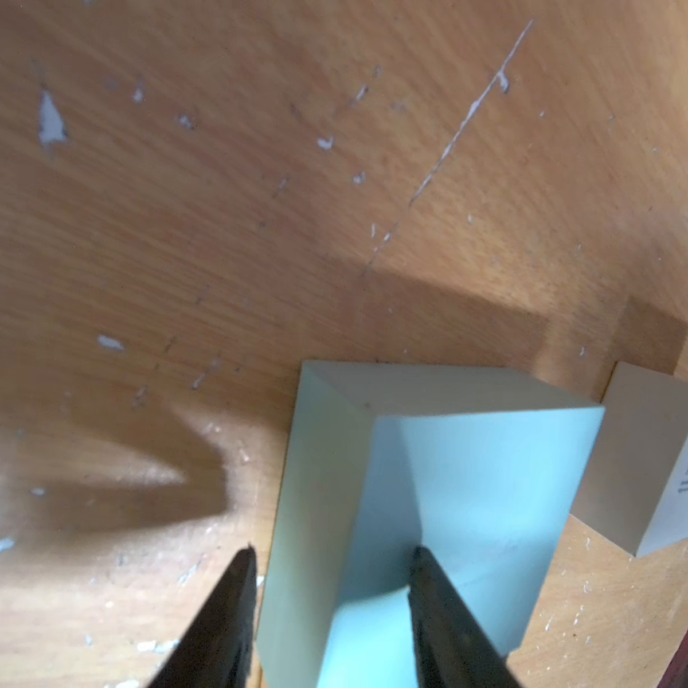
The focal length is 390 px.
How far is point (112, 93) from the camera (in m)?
0.071
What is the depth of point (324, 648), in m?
0.089
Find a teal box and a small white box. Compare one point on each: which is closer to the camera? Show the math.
Teal box: pixel (442, 457), depth ≈ 8.8 cm
Small white box: pixel (672, 426), depth ≈ 17.6 cm
Depths: 8.8 < 17.6
Answer: teal box
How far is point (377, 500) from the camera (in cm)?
8.2
